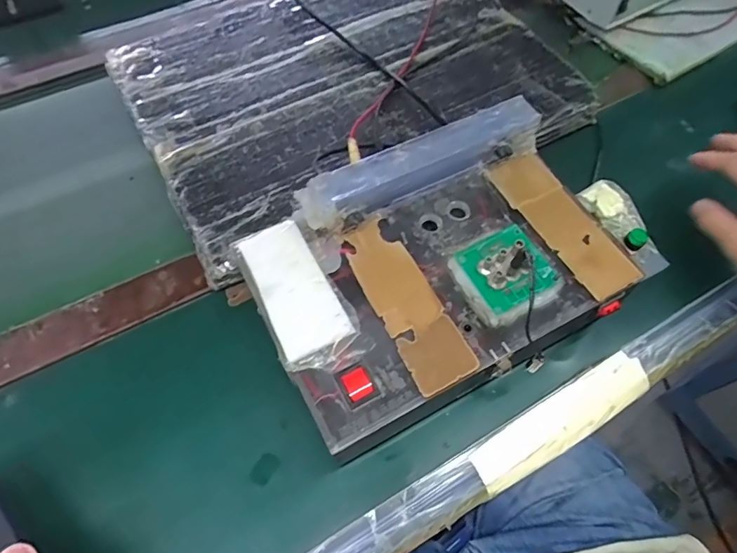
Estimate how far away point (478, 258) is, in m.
0.369
